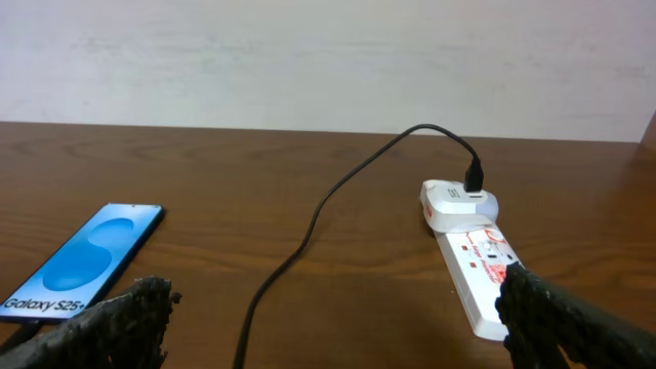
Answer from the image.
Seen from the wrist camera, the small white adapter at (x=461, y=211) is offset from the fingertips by 14 cm to the right.
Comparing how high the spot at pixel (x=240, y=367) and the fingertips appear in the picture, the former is lower.
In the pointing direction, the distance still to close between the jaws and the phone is 16 cm.
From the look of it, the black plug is 34 cm from the camera.
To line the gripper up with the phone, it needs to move 23 cm to the left.
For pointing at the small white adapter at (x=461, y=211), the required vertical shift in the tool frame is down.
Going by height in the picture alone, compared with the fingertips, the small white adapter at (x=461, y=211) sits higher.
